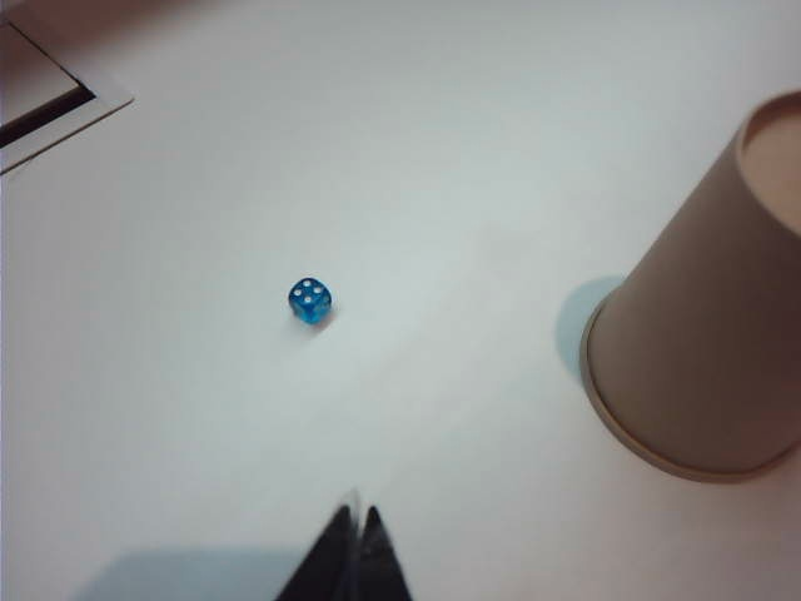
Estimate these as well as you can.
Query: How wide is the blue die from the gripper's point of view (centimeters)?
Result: 1.5 cm
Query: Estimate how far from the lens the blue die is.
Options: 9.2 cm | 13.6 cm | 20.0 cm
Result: 20.0 cm
